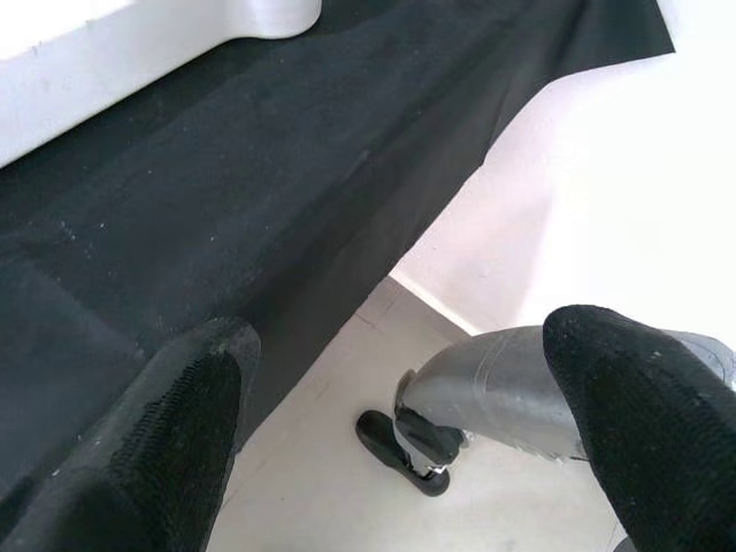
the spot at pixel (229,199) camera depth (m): 0.191
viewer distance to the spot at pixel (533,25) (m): 0.332
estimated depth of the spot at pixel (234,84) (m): 0.224
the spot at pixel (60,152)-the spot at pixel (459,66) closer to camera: spot at pixel (60,152)
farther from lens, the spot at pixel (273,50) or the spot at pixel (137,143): spot at pixel (273,50)
